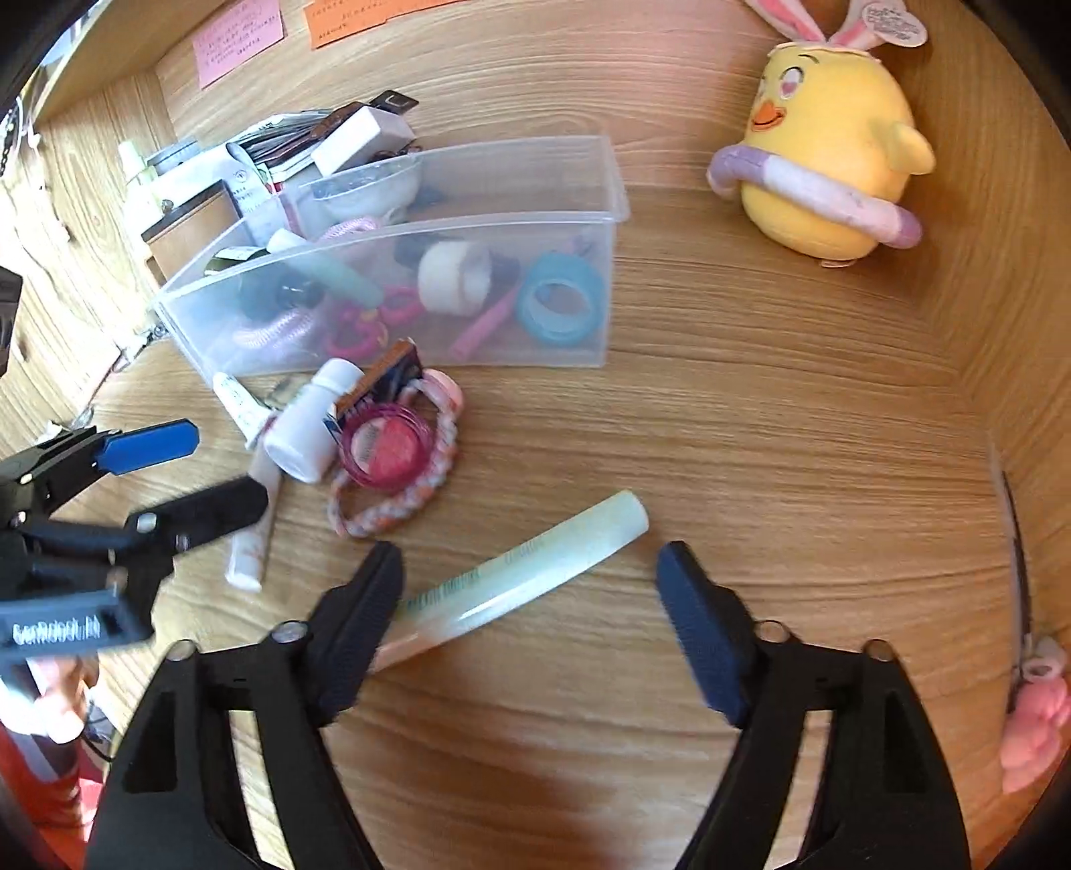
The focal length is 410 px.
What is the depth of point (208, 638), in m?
0.115
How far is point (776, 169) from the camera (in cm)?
16.5
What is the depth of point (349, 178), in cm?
24.5
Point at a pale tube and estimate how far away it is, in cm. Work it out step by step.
Pixel: (466, 602)
Edge pixels: (492, 559), (516, 608)
Apparent size = √((516 − 492)² + (608 − 559)²) = 55 px
Actual size ≈ 1.6 cm
Depth = focal length × actual size ÷ apparent size = 410 × 1.6 ÷ 55 = 11.9 cm
